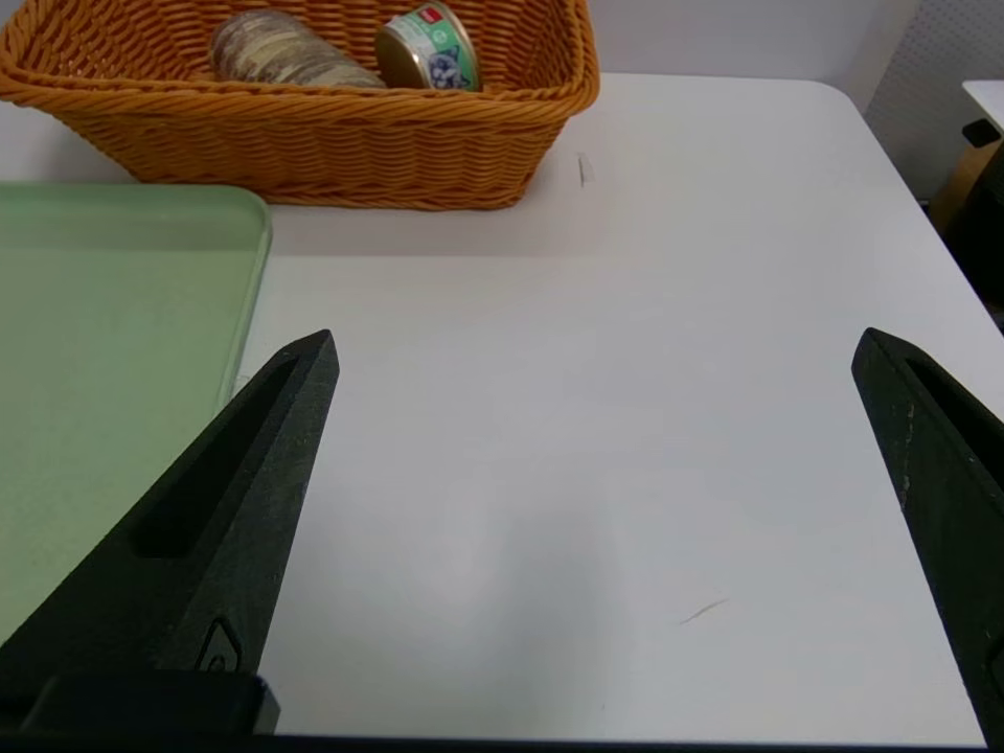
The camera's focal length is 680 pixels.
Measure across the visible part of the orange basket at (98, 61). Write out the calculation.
Actual span ≈ 26.3 cm
Opposite edges: (19, 104), (589, 104)
Span in the image = 589 − 19 = 570 px
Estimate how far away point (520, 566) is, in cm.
27.2
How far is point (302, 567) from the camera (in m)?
0.27
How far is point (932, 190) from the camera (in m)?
1.64
